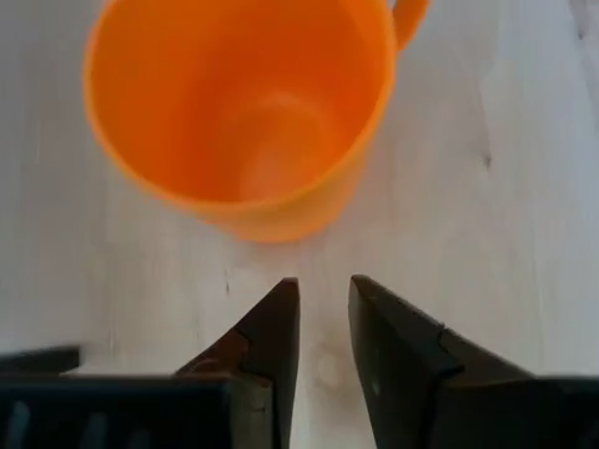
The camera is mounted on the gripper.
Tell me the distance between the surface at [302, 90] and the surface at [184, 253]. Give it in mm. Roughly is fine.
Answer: roughly 97 mm
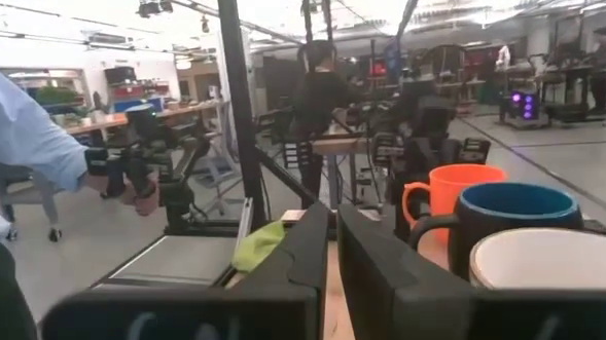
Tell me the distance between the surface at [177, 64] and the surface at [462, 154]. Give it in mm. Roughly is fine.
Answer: roughly 5145 mm
